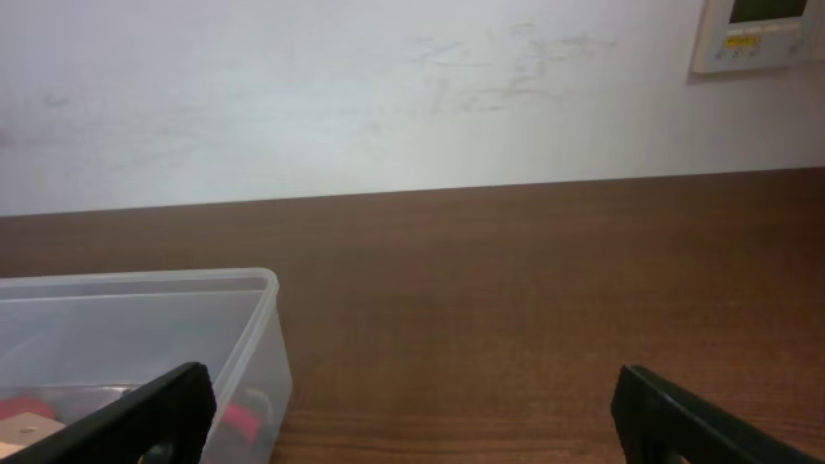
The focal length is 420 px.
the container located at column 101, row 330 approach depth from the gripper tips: 17.9 cm
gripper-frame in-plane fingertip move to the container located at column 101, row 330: left by 23.3 cm; down by 12.7 cm
